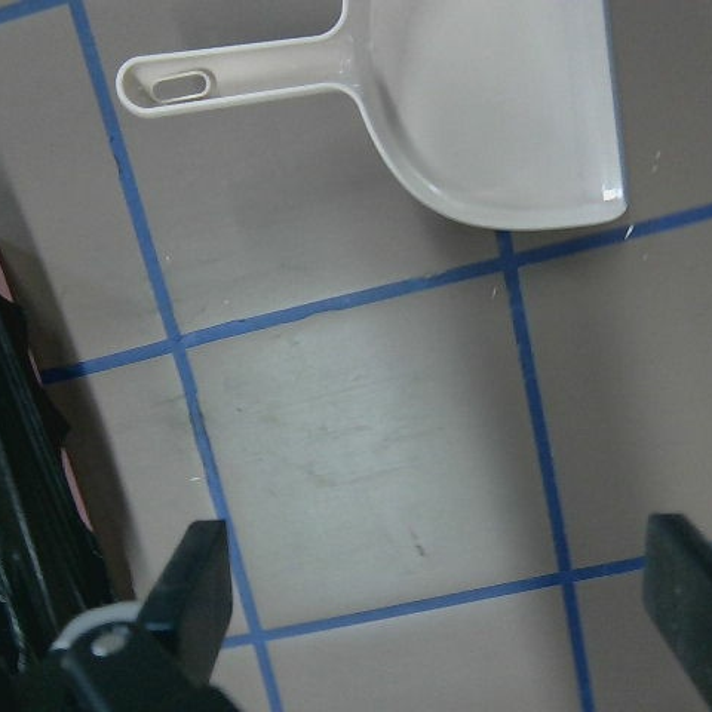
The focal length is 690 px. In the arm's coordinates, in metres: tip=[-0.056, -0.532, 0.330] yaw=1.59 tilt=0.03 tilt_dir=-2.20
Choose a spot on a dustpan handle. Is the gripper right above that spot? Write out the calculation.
Dustpan handle: pixel (178, 82)
Where the gripper would land: (426, 322)
Error right in the picture ≈ -0.132 m
Error up in the picture ≈ 0.146 m
Picture right, in the arm's axes = (cos(yaw), sin(yaw)) = (cos(1.59), sin(1.59)) = (-0.019, 1.000)
Picture up, in the arm's axes = (-sin(yaw), cos(yaw)) = (-1.000, -0.019)
Move = error right · picture right + error up · picture up = -0.132 · (-0.019, 1.000) + 0.146 · (-1.000, -0.019) = (-0.143, -0.135) m
Goal = tip + move = (-0.056, -0.532) + (-0.143, -0.135) = (-0.199, -0.667) m
Distance to move = √((-0.143)² + (-0.135)²) = 0.197 m
Lined up (within 0.02 m)? 0.197 ≥ 0.02, so no
